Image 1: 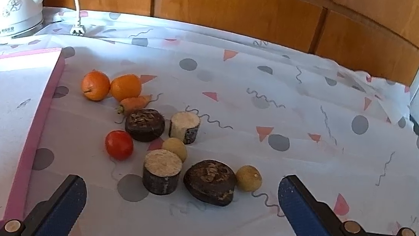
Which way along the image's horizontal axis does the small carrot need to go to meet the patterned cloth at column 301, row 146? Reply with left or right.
Right.
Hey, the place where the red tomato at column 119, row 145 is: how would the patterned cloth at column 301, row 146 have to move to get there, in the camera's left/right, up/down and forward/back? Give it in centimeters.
22.0 centimeters to the left, 1.5 centimeters up, 5.7 centimeters back.
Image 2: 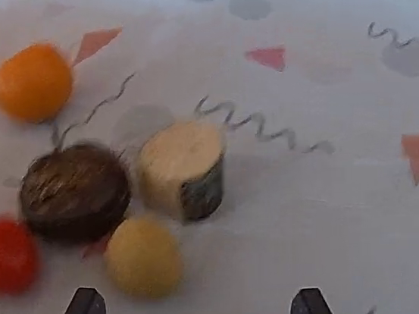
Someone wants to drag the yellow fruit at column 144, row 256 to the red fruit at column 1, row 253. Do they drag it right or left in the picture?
Left.
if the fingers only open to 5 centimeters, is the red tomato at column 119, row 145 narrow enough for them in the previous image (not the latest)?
Yes.
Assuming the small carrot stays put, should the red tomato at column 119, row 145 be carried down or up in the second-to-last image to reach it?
Up.
